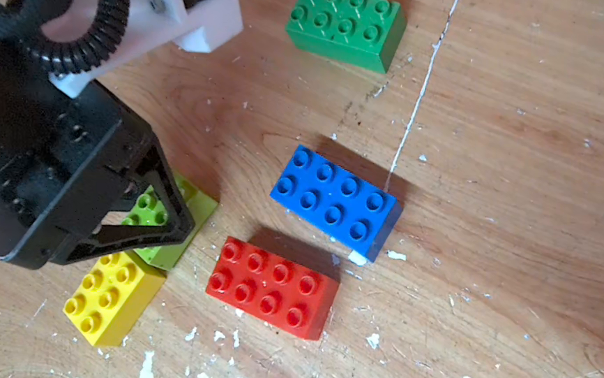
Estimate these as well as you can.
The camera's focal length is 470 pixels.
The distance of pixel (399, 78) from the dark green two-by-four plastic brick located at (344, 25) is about 41 mm.
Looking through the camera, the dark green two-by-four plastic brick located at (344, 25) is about 277 mm away.
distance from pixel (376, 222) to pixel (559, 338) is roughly 102 mm
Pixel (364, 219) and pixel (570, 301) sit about 107 mm from each other.
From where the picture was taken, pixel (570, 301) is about 203 mm away.
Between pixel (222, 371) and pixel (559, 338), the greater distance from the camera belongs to pixel (222, 371).
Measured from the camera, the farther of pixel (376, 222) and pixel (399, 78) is pixel (399, 78).
